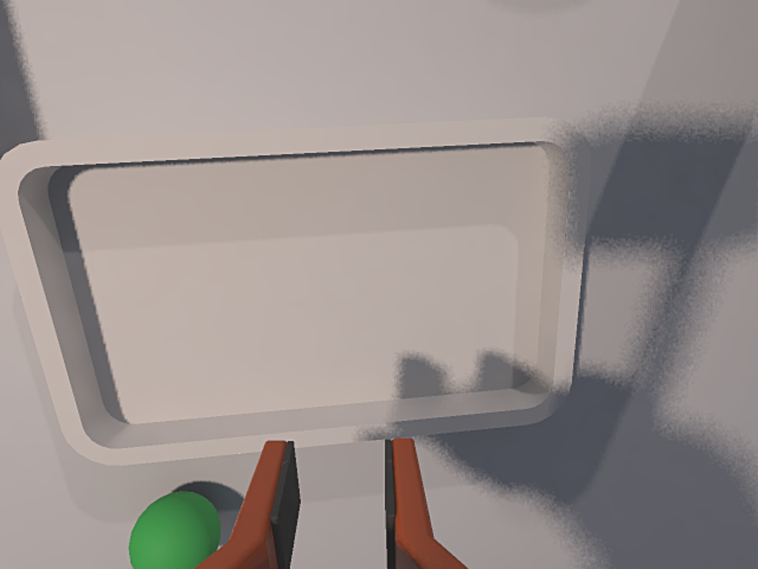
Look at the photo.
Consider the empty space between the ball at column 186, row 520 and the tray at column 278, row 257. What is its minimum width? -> 1.1 inches.
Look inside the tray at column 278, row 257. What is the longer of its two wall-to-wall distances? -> 7.9 inches.
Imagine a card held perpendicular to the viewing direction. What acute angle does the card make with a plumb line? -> 72°.
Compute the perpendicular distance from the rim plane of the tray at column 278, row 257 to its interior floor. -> 0.7 inches.
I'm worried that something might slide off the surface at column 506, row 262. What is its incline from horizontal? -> 0°.
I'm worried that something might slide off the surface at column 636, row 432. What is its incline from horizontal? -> 0°.
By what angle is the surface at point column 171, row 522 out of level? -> 64°.
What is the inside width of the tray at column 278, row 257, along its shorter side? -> 4.5 inches.
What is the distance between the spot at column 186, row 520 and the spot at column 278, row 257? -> 5.0 inches.
